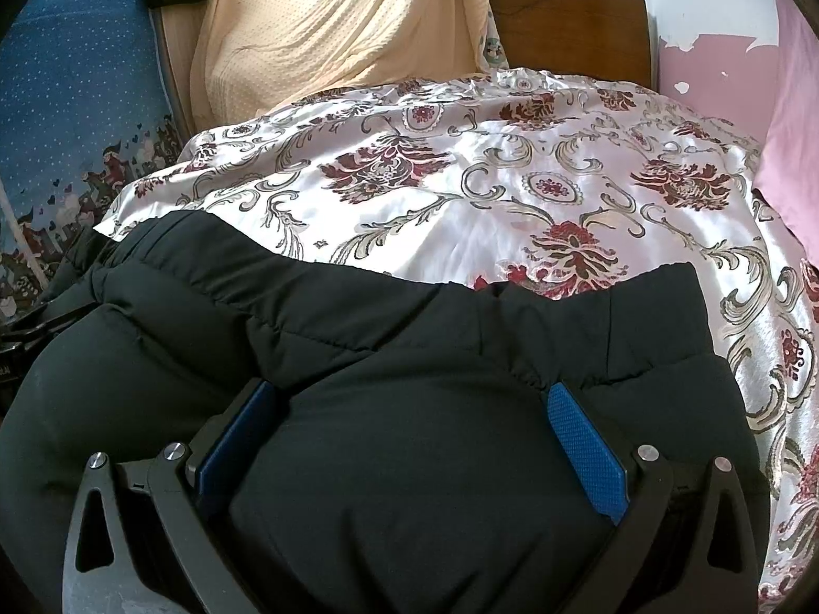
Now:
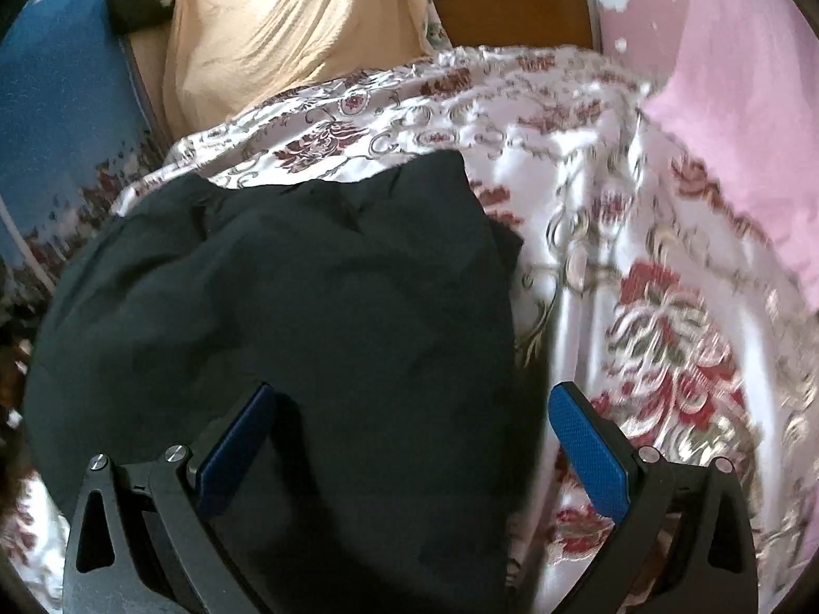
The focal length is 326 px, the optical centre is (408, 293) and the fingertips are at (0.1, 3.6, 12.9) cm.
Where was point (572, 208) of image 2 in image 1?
[764, 357]
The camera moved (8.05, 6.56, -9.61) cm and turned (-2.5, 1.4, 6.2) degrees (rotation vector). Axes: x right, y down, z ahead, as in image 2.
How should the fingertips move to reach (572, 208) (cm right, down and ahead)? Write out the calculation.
In image 1: (764, 357)
Lens distortion: too large to triangulate
Depth ≈ 19.4 cm
Right of the camera ≈ 11.0 cm
Down from the camera ≈ -5.7 cm
From the fingertips = (right, down, depth) - fingertips = (11.0, -5.7, 19.4) - (0.1, 3.6, 12.9) = (10.9, -9.3, 6.5) cm
Is that point where the fingertips would close? no
